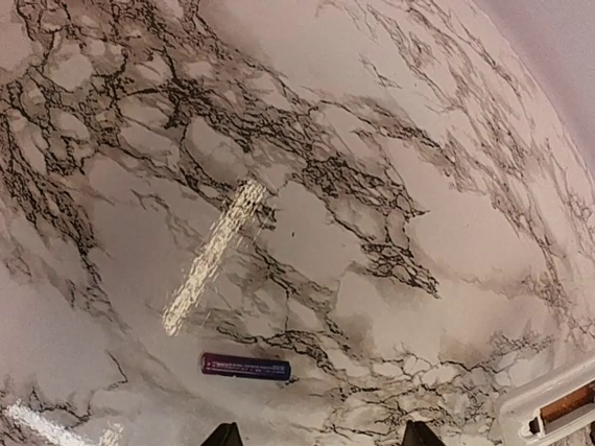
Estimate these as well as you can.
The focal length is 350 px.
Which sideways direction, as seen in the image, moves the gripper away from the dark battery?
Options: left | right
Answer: right
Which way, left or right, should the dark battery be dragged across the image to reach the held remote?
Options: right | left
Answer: right
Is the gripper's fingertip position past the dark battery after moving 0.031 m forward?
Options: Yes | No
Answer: No
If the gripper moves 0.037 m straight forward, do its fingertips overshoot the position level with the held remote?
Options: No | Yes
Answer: No
